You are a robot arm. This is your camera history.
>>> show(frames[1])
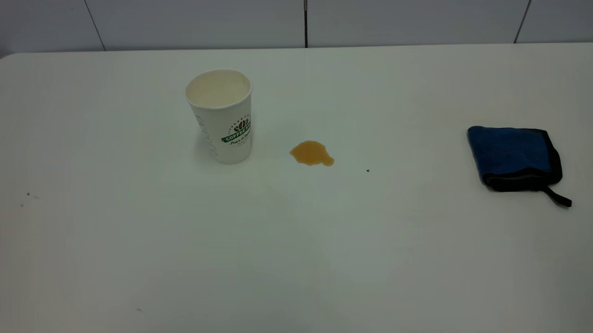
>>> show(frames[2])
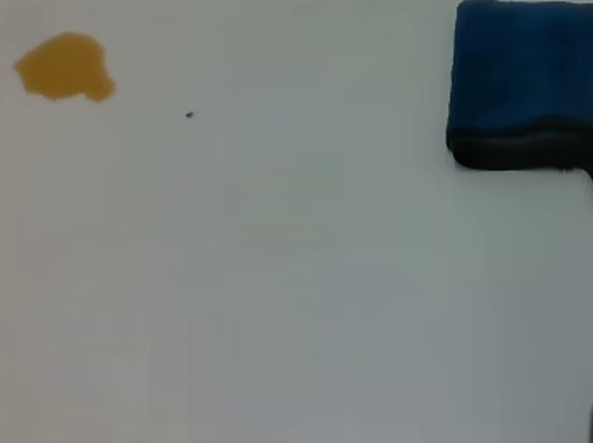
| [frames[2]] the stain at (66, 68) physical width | 51 mm |
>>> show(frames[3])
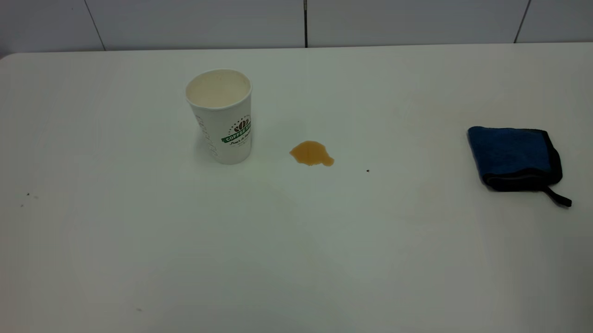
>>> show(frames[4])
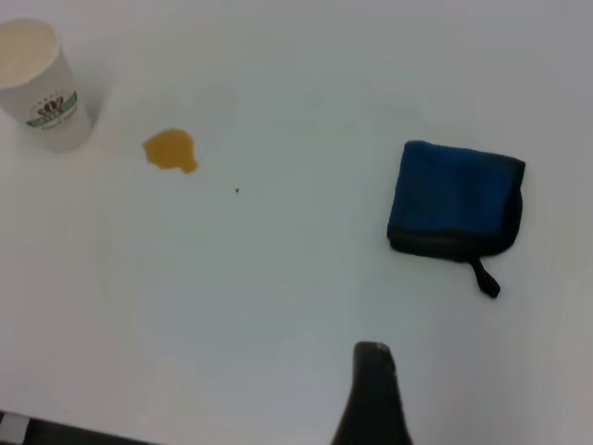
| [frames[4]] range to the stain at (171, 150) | 596 mm |
